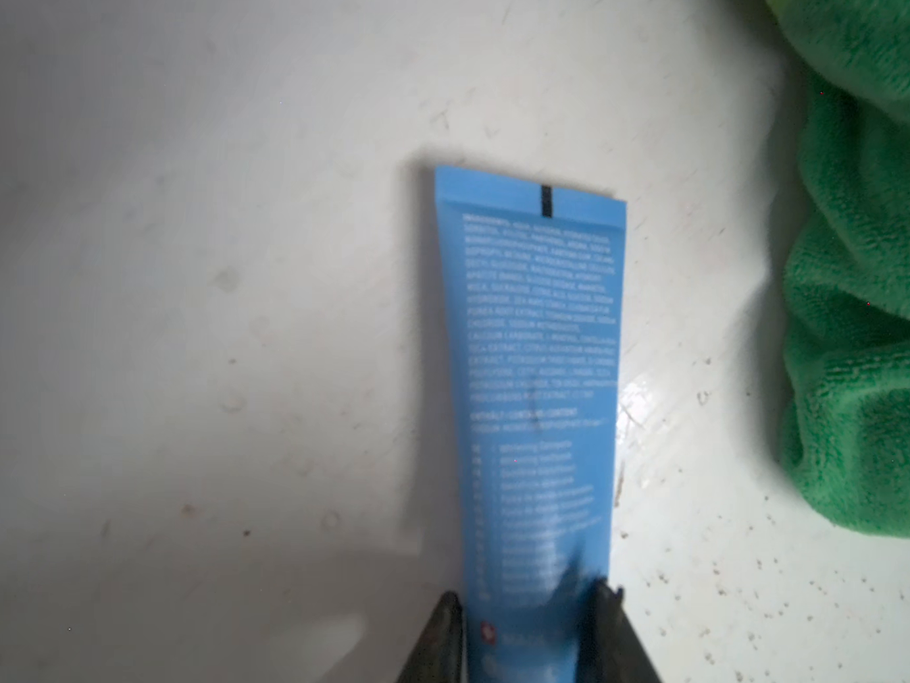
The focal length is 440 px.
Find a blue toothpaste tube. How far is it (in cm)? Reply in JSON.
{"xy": [529, 240], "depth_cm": 9.1}
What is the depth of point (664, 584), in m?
0.11
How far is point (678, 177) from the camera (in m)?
0.11
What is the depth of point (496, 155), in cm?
9.3
